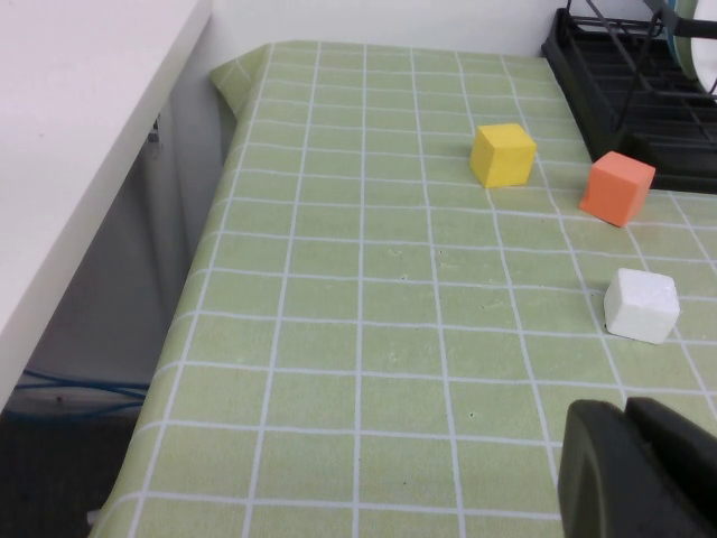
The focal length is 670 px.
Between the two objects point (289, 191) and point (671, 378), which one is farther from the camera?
point (289, 191)

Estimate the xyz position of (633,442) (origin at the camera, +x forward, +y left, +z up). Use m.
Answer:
(0.094, -0.038, -0.023)

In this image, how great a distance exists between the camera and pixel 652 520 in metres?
0.076

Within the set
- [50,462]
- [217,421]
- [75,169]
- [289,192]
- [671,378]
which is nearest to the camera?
[217,421]

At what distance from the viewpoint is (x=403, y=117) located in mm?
652

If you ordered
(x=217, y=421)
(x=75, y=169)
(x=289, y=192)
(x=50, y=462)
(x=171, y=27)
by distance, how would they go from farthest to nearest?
(x=50, y=462)
(x=171, y=27)
(x=289, y=192)
(x=75, y=169)
(x=217, y=421)

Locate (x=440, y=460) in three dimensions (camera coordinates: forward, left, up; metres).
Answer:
(0.344, -0.044, -0.092)

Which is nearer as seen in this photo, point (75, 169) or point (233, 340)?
point (233, 340)

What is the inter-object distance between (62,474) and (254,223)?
89.6cm

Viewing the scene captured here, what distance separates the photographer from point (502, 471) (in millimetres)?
341

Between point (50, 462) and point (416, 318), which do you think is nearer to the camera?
point (416, 318)

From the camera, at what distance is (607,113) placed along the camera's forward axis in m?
0.601

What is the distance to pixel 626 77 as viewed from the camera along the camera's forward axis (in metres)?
0.723

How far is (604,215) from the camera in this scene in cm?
52.2

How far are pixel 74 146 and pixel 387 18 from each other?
1.447 ft

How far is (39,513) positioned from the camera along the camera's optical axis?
1128 millimetres

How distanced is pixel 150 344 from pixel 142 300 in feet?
0.308

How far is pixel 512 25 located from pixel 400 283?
0.488 m

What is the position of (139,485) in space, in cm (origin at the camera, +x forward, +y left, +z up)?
(32.4, 10.2, -9.9)

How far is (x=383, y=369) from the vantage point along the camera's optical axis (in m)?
0.391

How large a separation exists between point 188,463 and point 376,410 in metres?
0.101

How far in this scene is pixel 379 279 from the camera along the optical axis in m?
0.454

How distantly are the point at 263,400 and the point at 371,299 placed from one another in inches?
4.19
